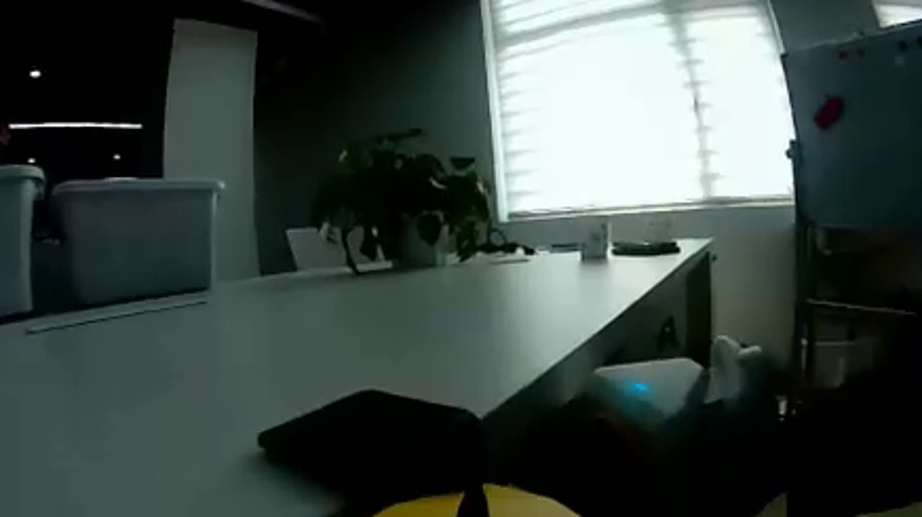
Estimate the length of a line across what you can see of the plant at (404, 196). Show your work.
True span ≈ 40.0 cm
Edge pixels: (313, 206), (486, 189)
Apparent span = √((486 − 313)² + (206 − 189)²) = 174 px
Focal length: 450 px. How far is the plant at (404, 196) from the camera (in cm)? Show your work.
Distance from the camera = focal length × true span ÷ apparent span = 450 × 40.0 ÷ 174 = 103.4 cm
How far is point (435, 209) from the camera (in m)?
0.950
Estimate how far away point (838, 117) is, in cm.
93.8
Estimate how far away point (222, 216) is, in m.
2.765
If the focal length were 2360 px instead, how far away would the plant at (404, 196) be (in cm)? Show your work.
Distance from the camera = focal length × true span ÷ apparent span = 2360 × 40.0 ÷ 174 = 542.5 cm
